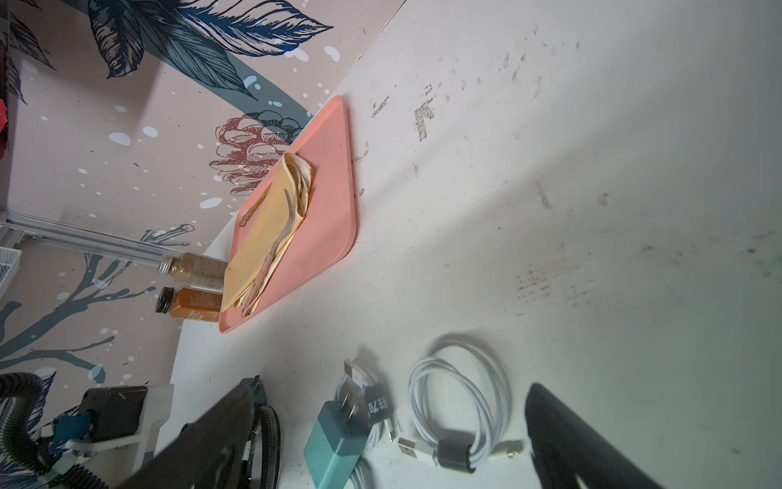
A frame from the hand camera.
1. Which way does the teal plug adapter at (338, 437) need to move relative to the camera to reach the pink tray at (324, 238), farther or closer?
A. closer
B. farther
B.
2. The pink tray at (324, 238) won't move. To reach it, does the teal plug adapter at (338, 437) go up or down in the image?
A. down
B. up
B.
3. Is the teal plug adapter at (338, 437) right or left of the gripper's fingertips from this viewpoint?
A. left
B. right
A.
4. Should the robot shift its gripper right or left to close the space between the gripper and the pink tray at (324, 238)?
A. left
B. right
A.
